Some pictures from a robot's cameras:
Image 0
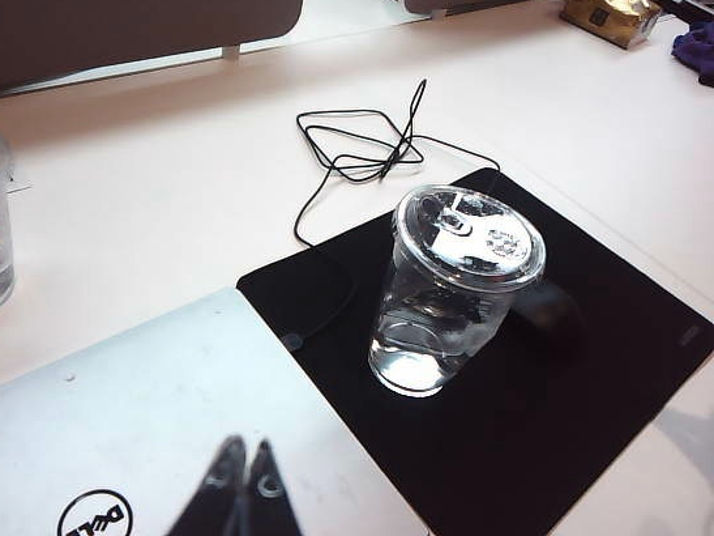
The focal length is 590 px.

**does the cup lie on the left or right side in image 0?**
Right.

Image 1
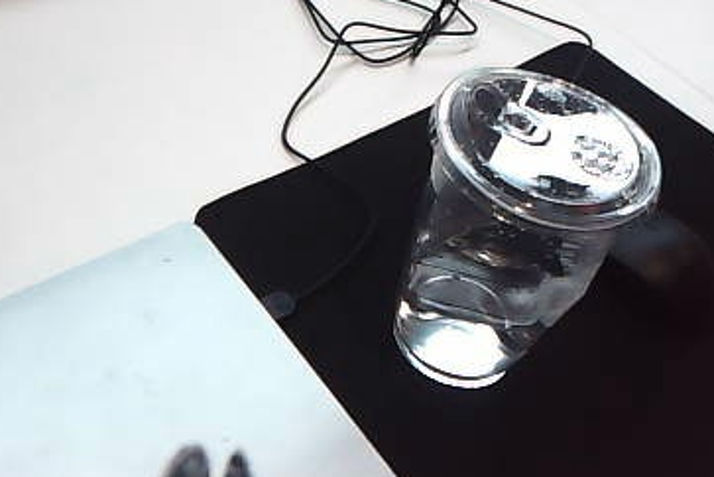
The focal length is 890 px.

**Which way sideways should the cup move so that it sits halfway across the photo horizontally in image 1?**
Left.

